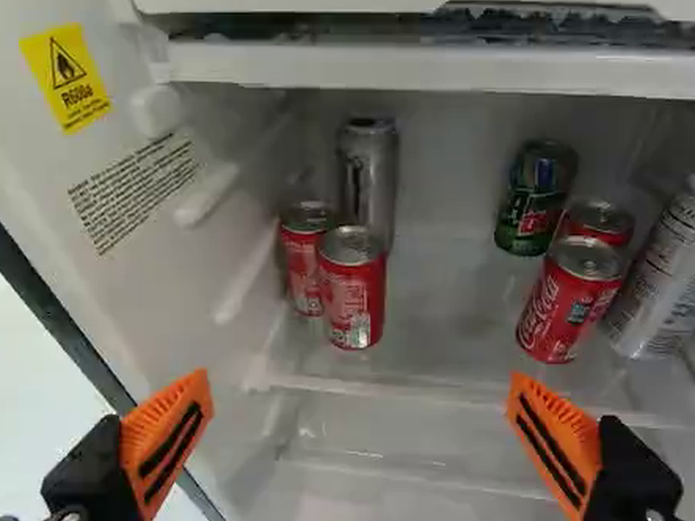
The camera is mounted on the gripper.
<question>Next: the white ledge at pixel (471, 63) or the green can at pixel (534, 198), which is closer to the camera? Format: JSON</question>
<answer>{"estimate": "white ledge"}</answer>
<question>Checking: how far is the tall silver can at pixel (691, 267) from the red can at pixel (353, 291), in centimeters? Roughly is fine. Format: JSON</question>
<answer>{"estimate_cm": 25}</answer>
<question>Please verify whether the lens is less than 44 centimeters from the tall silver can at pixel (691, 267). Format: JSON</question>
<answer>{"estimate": true}</answer>
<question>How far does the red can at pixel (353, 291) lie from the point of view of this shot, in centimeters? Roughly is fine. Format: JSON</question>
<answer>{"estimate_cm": 31}</answer>
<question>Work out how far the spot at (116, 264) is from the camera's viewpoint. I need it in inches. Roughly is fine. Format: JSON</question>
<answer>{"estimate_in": 7}</answer>
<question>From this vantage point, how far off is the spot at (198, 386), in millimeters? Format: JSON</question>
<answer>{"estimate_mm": 164}</answer>
